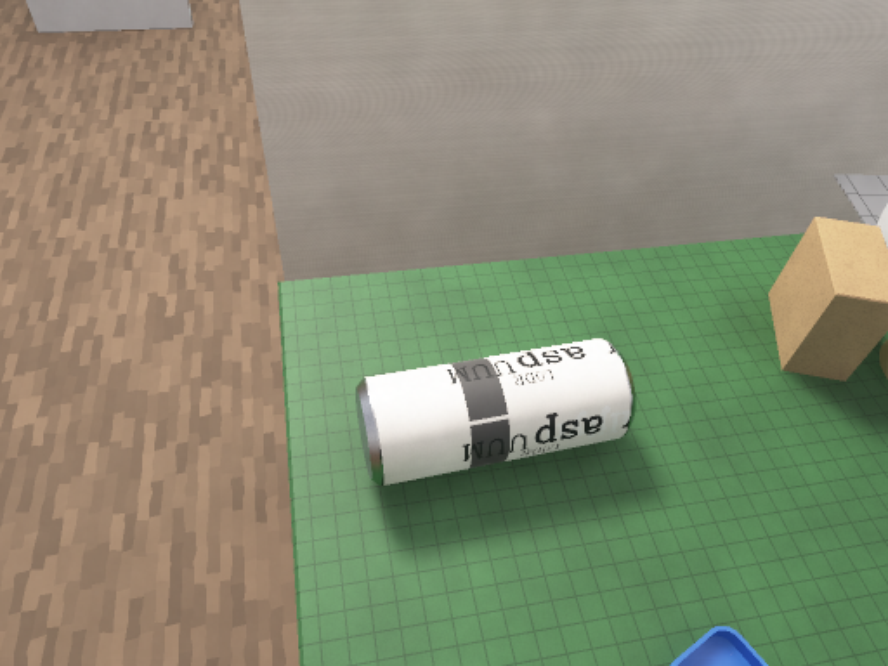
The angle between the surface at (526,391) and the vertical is 71 deg.
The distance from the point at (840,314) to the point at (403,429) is 0.245 meters.
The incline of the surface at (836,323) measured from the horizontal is 90 deg.
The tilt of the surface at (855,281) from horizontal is 0 deg.
